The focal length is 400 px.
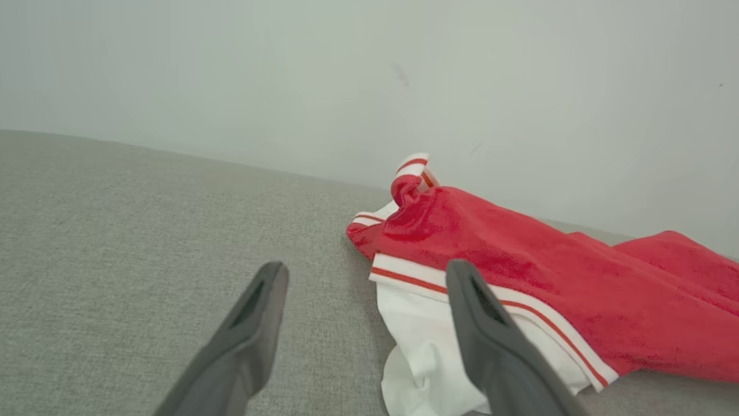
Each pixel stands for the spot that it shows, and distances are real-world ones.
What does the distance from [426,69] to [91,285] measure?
53.9 cm

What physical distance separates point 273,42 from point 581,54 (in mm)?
476

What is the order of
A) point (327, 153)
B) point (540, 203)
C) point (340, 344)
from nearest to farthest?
1. point (340, 344)
2. point (327, 153)
3. point (540, 203)

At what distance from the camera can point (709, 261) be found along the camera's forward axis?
32.0cm

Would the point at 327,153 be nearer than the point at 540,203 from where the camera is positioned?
Yes

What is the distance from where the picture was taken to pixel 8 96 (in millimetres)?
569

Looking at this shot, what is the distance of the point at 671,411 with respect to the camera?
235 mm

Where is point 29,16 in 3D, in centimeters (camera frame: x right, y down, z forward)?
(-47.3, -26.7, 52.0)

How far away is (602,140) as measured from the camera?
28.33 inches

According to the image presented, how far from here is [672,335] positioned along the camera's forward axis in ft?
0.772

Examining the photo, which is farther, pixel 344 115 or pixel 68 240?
pixel 344 115

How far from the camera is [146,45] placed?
0.556m

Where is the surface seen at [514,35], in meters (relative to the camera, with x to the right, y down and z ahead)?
(0.217, -0.261, 0.610)

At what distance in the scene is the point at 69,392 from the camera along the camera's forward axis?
16.0 centimetres

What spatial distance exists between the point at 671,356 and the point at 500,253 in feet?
0.378

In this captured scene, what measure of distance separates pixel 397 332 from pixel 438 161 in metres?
0.527

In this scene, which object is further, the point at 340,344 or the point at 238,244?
the point at 238,244

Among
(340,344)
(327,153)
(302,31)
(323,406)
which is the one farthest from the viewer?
(327,153)

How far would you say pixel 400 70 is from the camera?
2.023ft

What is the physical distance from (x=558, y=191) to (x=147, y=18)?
0.741 m

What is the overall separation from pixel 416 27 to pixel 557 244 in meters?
0.438

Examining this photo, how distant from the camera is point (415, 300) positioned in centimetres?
22.5

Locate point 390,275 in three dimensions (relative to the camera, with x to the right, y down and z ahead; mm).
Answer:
(11, 40, 235)
